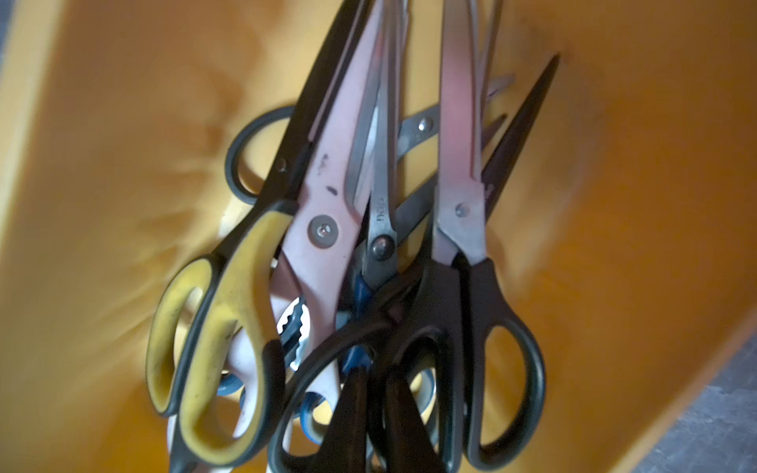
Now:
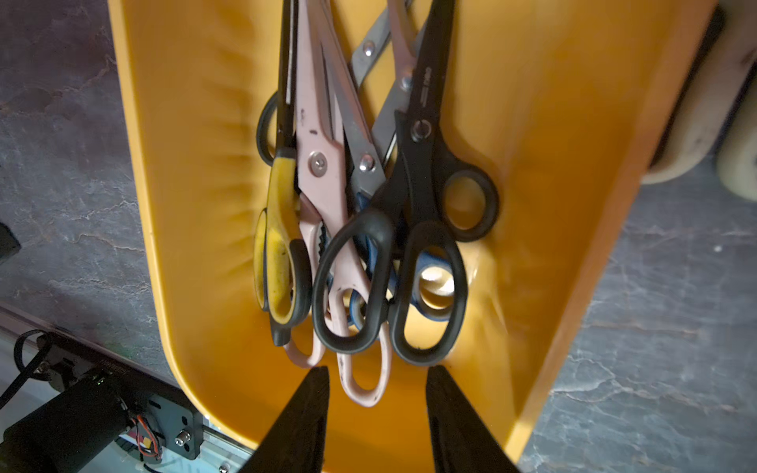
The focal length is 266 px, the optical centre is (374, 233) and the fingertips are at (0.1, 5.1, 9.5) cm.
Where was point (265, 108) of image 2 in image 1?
[259, 119]
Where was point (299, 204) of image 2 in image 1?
[273, 268]
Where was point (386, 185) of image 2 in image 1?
[407, 292]
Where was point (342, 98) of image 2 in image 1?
[381, 163]
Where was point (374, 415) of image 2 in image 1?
out of view
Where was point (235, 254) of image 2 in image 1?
[129, 312]
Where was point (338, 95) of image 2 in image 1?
[377, 157]
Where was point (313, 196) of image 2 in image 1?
[300, 266]
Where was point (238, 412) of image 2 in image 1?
out of view
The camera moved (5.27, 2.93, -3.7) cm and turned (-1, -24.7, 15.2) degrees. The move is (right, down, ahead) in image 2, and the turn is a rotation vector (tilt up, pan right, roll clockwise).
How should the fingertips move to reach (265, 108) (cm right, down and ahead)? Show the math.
In image 1: (259, 119)
Lens distortion: small
Without the rotation = (259, 119) rotated by (1, 24.7, -15.2) degrees = (355, 142)
Shift in x = 355 − 265 = 90 px
Pixels from centre = 355 − 374 = -19 px
Depth = (focal length × move right − pixels from centre × move ahead) / shift = (266 × 5.27 − (-19) × (-3.7)) / 90 = (1401.82 − 70.3) / 90 = 1331.52 / 90 = 14.8 cm
Right of the camera ≈ -6.0 cm
Down from the camera ≈ -6.5 cm
From the fingertips = (right, down, depth) − fingertips = (-6.0, -6.5, 14.8) − (0.1, 5.1, 9.5) = (-6.1, -11.6, 5.3) cm
If I closed now, would that point be between the fingertips? no
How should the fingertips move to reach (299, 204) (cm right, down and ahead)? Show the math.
In image 1: (273, 268)
Lens distortion: small
Without the rotation = (273, 268) rotated by (1, 24.7, -15.2) degrees = (402, 270)
Shift in x = 402 − 299 = 103 px
Pixels from centre = 402 − 374 = 28 px
Depth = (focal length × move right − pixels from centre × move ahead) / shift = (266 × 5.27 − 28 × (-3.7)) / 103 = (1401.82 − (-103.6)) / 103 = 1505.42 / 103 = 14.6 cm
Right of the camera = (x − centre x) × depth / focal length = (299 − 374) × 14.6 / 266 = -4.1 cm
Down from the camera = (y − centre y) × depth / focal length = (204 − 233) × 14.6 / 266 = -1.6 cm
From the fingertips = (right, down, depth) − fingertips = (-4.1, -1.6, 14.6) − (0.1, 5.1, 9.5) = (-4.2, -6.7, 5.1) cm
If I closed now, would that point be between the fingertips? no
